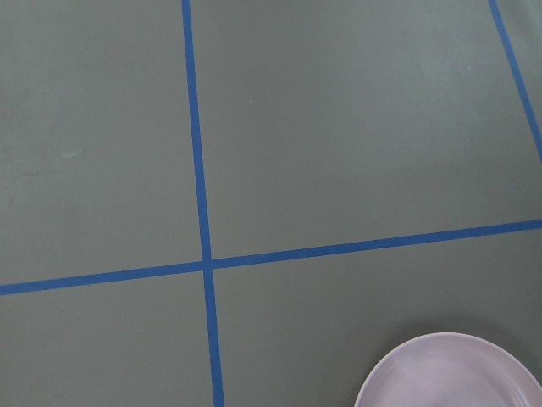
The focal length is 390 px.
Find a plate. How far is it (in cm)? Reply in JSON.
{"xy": [445, 369], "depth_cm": 39.5}
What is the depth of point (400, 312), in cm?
41.4
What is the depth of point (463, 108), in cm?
47.6
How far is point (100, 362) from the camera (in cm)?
39.3
